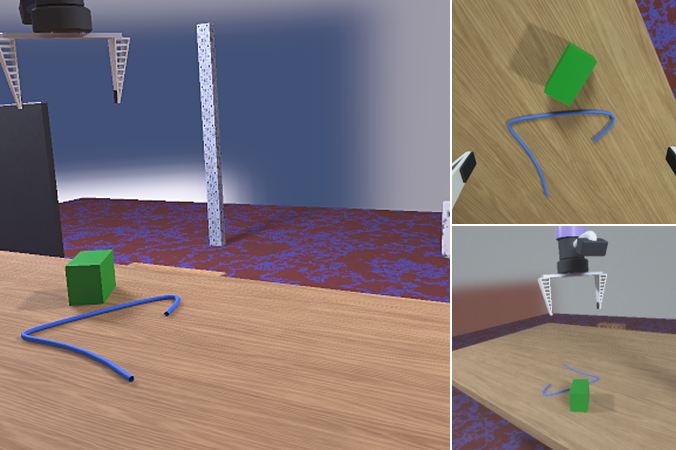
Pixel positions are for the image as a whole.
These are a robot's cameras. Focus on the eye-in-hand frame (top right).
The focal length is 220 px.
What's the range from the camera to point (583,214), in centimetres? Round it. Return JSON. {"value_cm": 46}
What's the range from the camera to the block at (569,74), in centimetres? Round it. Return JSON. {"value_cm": 29}
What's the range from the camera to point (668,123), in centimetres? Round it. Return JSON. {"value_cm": 38}
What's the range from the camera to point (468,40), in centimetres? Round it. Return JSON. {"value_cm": 32}
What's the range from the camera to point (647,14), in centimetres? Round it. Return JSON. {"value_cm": 96}
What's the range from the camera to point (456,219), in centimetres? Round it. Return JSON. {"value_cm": 47}
